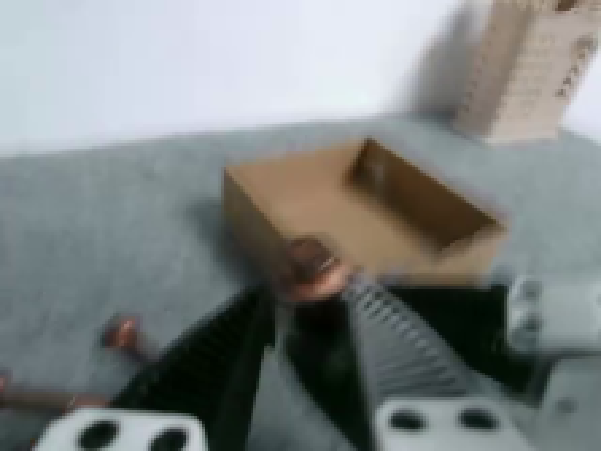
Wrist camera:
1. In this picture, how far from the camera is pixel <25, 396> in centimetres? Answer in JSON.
{"value_cm": 21.5}
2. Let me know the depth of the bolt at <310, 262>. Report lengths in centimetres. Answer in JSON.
{"value_cm": 11.4}
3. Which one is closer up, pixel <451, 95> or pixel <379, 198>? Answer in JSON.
{"value": "pixel <379, 198>"}
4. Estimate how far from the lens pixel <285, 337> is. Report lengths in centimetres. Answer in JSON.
{"value_cm": 12.1}
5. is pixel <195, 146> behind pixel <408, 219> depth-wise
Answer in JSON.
{"value": true}
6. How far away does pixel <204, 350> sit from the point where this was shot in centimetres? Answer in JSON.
{"value_cm": 9.6}
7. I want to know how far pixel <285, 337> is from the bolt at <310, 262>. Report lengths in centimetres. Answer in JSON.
{"value_cm": 2.4}
